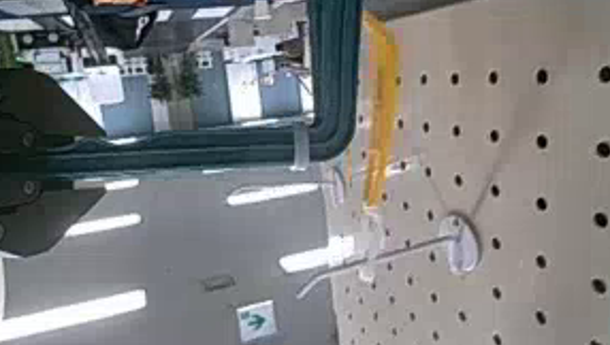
The handle bar seen at (203, 152) and the spot at pixel (589, 199) are 16.1 centimeters apart.
The camera sees the handle bar seen at (203, 152) at a depth of 11.7 centimeters.
From the viewpoint of this photo, the spot at pixel (378, 339) is 41.1 centimeters away.
